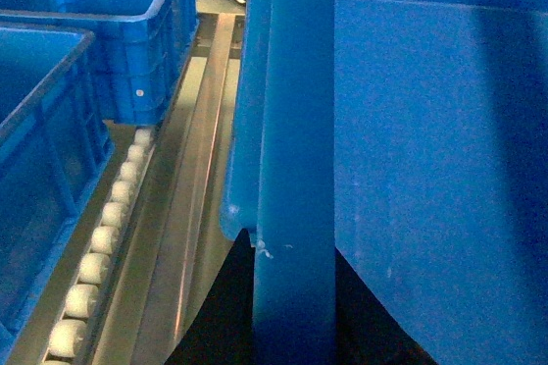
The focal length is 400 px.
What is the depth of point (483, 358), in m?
0.209
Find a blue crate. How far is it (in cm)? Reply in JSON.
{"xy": [2, 243], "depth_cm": 32.3}
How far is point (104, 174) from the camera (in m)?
0.524
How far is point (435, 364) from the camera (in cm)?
6.6
